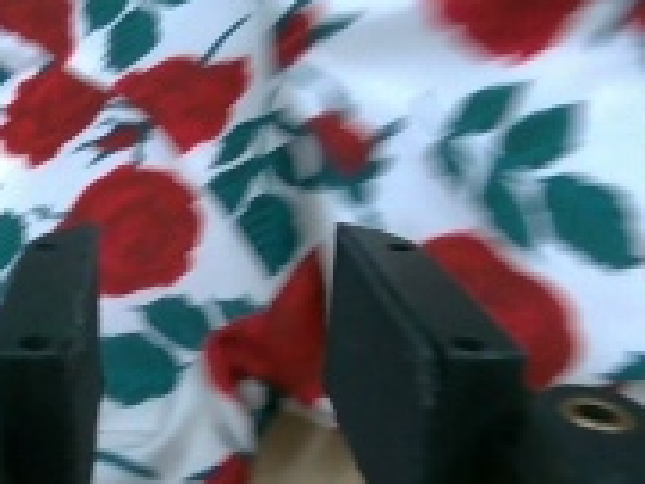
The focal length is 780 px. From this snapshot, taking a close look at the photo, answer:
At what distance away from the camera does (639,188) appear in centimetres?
15.9

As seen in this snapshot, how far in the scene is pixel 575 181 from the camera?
15.7 cm

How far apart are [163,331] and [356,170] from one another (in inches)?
1.97

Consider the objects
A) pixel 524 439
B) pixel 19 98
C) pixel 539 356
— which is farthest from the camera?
pixel 19 98

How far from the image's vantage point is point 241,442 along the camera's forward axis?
142mm

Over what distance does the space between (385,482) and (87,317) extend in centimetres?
3.9

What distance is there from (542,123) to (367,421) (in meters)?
0.086

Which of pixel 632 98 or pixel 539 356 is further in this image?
pixel 632 98

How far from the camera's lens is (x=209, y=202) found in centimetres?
17.3

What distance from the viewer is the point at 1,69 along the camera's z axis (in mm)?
201

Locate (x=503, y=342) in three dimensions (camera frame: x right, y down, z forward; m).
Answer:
(0.017, 0.010, 0.082)

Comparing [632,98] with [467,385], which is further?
[632,98]

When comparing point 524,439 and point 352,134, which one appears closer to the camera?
point 524,439

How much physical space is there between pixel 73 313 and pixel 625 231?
10.9cm

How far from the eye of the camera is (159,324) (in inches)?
6.21

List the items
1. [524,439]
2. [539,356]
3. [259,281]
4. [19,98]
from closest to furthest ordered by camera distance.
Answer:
[524,439], [539,356], [259,281], [19,98]

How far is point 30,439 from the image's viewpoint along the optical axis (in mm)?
74

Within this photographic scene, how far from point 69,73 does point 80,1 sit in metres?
0.021

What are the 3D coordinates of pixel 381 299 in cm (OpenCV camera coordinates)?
(0.6, 0.7, 9.2)

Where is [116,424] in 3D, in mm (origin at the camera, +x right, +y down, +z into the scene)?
(-40, 36, 145)

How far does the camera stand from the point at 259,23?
0.653ft

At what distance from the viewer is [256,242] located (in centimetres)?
16.7

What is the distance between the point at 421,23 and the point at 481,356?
103 mm
